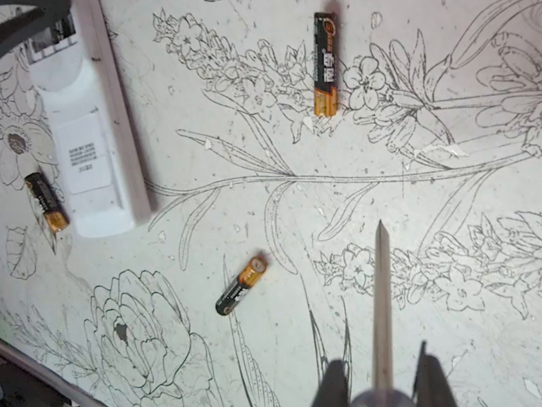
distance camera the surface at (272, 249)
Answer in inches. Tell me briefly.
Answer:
It's 9.9 inches away.
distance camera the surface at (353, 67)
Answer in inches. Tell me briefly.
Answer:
It's 7.4 inches away.
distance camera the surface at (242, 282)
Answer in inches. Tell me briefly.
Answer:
It's 10.4 inches away.
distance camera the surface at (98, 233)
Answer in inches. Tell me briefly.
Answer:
It's 12.4 inches away.
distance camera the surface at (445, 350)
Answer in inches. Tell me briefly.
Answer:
It's 7.9 inches away.
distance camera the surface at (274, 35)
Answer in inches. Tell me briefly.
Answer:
It's 8.2 inches away.
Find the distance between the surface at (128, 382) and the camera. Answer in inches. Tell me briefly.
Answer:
It's about 15.0 inches away.
